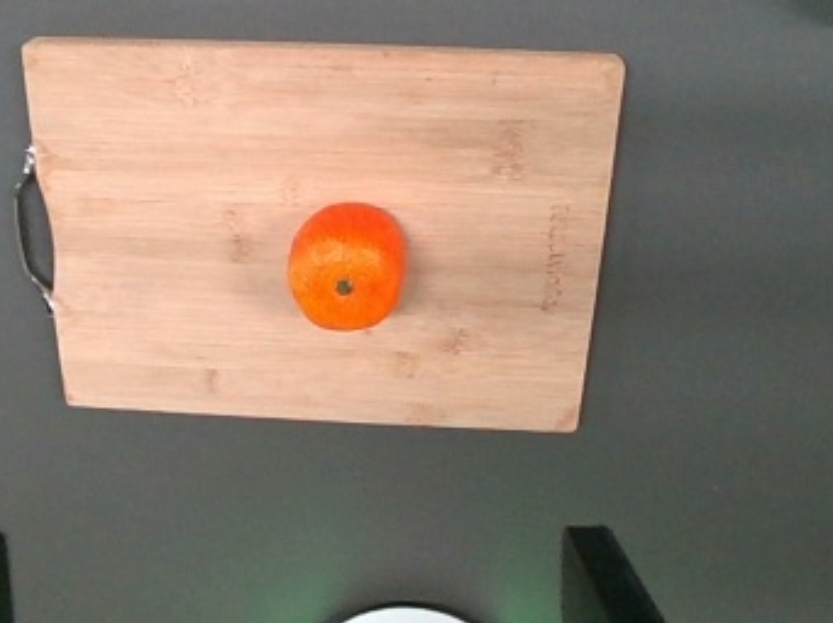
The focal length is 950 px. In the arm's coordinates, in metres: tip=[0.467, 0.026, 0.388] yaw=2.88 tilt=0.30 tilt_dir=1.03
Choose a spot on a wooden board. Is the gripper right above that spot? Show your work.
Wooden board: pixel (186, 155)
Spot straight below the gripper: (385, 89)
Error right in the image ≈ -0.114 m
Error up in the image ≈ -0.037 m
Image right, in the arm's axes = (cos(yaw), sin(yaw)) = (cos(2.88), sin(2.88)) = (-0.966, 0.259)
Image up, in the arm's axes = (-sin(yaw), cos(yaw)) = (-0.259, -0.966)
Move = error right · image right + error up · image up = -0.114 · (-0.966, 0.259) + (-0.037) · (-0.259, -0.966) = (0.120, 0.006) m
New position = tip + move = (0.467, 0.026) + (0.120, 0.006) = (0.587, 0.032) m
Distance to move = √(0.120² + 0.006²) = 0.120 m
Lined up (within 0.02 m)? 0.120 ≥ 0.02, so no
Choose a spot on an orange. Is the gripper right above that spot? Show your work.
Orange: pixel (350, 247)
Spot straight below the gripper: (385, 89)
Error right in the image ≈ -0.017 m
Error up in the image ≈ -0.075 m
Image right, in the arm's axes = (cos(yaw), sin(yaw)) = (cos(2.88), sin(2.88)) = (-0.966, 0.259)
Image up, in the arm's axes = (-sin(yaw), cos(yaw)) = (-0.259, -0.966)
Move = error right · image right + error up · image up = -0.017 · (-0.966, 0.259) + (-0.075) · (-0.259, -0.966) = (0.036, 0.068) m
New position = tip + move = (0.467, 0.026) + (0.036, 0.068) = (0.503, 0.094) m
Distance to move = √(0.036² + 0.068²) = 0.077 m
Lined up (within 0.02 m)? 0.077 ≥ 0.02, so no
